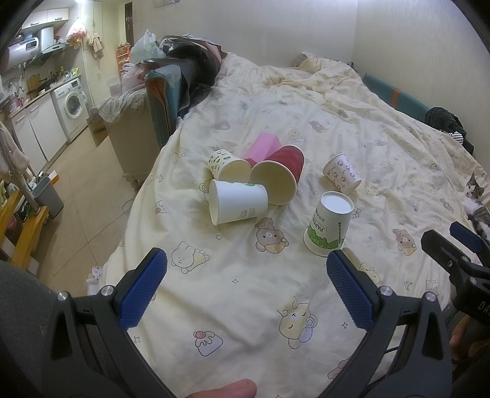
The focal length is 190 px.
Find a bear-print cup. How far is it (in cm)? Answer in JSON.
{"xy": [339, 170], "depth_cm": 35.5}
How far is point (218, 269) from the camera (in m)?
0.242
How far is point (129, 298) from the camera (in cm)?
6.0
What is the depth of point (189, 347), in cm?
13.4
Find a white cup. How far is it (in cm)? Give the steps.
Pixel: (232, 200)
Opposite edges: (237, 182), (239, 220)
Size in pixels = √((239 - 237)² + (220 - 182)²) = 38 px
True size ≈ 5.5 cm
Distance from the camera = focal length × true size / size in pixels = 190 × 5.5 / 38 = 27.5 cm
